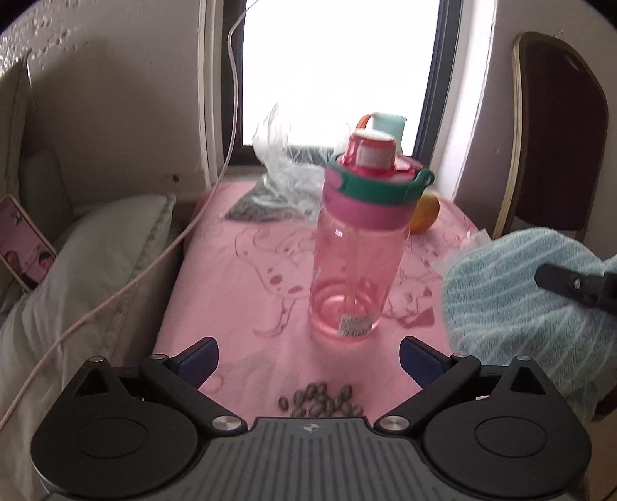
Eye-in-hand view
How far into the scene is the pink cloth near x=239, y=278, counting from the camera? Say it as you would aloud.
thirteen inches
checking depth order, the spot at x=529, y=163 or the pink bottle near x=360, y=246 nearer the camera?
the pink bottle near x=360, y=246
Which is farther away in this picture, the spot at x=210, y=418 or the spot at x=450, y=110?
the spot at x=450, y=110
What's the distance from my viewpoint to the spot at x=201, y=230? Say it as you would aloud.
sixteen inches
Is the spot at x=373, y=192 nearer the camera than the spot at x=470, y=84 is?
yes
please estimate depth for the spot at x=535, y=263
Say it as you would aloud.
six inches
